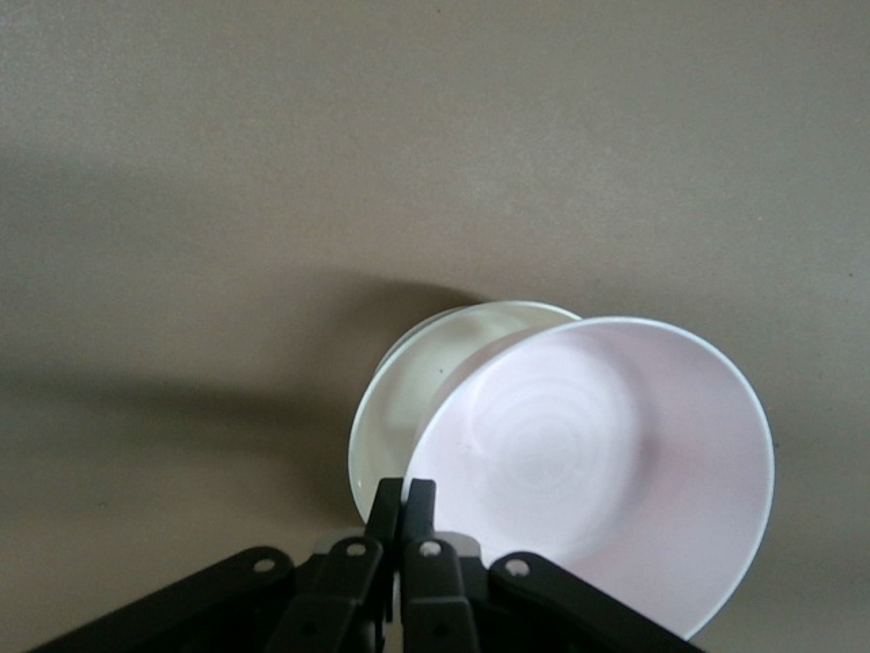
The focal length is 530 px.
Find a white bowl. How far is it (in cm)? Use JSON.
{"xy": [427, 354], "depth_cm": 22.5}
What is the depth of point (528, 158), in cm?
22.0
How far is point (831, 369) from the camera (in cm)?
28.8
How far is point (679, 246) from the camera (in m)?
0.247
